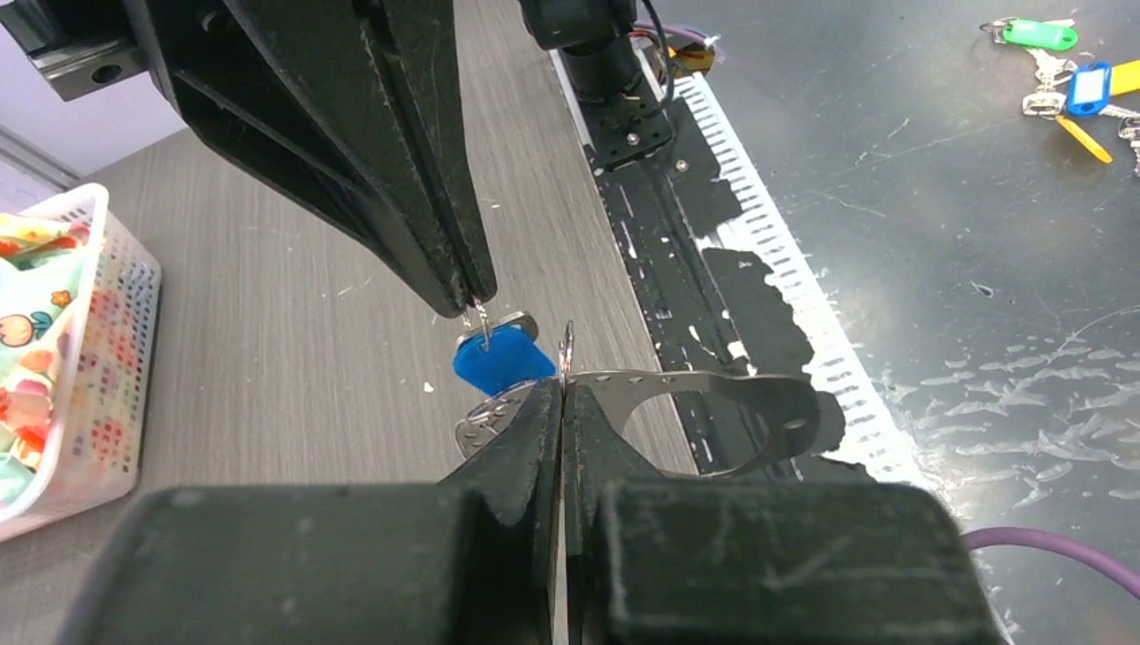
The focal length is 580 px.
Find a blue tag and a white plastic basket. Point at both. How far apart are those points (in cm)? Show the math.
Blue tag: at (496, 368), depth ≈ 16.3 cm
White plastic basket: at (89, 466), depth ≈ 49.0 cm
Offset in the image plane ≈ 40.4 cm
Depth offset = 49.0 − 16.3 = 32.7 cm
Distance = √(offset in the image plane² + depth offset²) = √(40.4² + 32.7²) = 52.0 cm
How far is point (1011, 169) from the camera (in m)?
0.417
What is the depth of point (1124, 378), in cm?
34.5
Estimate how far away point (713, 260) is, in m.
0.459
